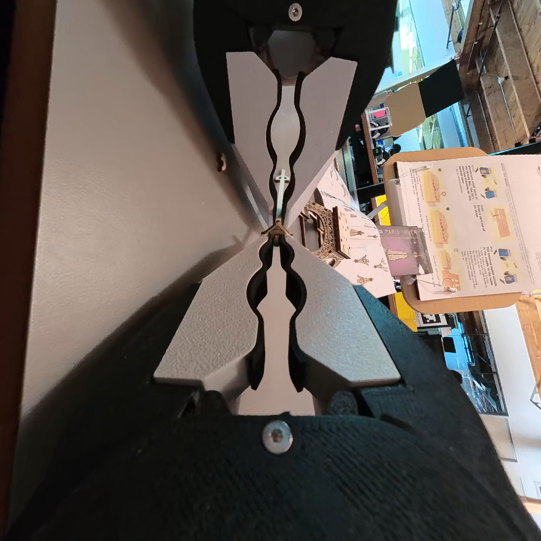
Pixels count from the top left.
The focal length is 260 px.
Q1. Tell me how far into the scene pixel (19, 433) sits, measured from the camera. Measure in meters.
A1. 0.064 m

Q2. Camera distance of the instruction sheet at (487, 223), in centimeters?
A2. 50.7 cm

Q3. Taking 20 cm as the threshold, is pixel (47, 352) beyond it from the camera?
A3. No

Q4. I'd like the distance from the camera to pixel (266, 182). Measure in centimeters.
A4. 15.3 cm

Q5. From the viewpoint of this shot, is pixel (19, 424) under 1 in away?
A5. No

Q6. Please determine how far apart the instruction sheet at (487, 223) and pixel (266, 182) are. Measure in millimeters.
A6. 571 mm

